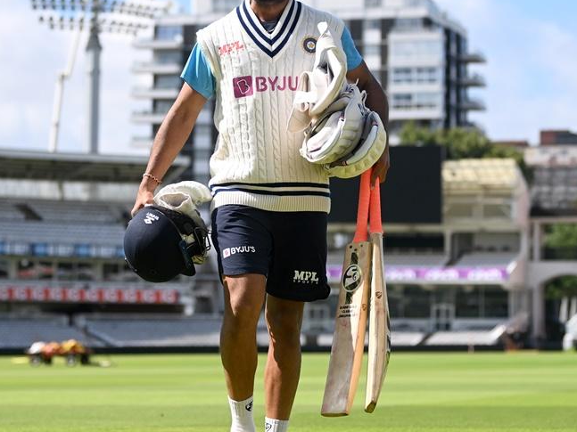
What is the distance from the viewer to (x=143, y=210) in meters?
7.14

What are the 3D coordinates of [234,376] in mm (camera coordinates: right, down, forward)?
(-265, 781, 7068)

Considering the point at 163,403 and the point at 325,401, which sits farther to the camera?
the point at 163,403

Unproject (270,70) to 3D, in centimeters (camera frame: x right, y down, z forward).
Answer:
(-9, -71, 702)

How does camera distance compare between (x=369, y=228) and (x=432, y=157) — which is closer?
(x=369, y=228)

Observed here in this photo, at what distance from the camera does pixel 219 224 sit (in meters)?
7.01

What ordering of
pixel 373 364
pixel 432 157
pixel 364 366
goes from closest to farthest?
pixel 373 364
pixel 364 366
pixel 432 157

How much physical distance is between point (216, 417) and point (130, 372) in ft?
69.6

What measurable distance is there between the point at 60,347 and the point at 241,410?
39.6 metres

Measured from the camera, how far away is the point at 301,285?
22.9 feet

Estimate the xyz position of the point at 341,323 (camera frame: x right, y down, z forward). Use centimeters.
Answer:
(26, 53, 709)

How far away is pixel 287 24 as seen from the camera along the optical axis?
7.08 meters

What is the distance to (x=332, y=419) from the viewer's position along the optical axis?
499 inches

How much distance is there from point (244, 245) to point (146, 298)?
7242 cm

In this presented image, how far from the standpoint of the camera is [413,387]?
74.0ft

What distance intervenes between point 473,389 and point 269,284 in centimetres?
1532

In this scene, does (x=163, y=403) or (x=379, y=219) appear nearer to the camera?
(x=379, y=219)

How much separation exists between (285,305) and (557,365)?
3152 centimetres

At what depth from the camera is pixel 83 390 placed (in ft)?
73.5

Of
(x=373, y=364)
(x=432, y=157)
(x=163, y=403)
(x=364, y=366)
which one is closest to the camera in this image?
(x=373, y=364)

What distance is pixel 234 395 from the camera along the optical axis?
7.07 metres

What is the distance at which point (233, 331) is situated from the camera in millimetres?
6920

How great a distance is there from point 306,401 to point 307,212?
1042 cm
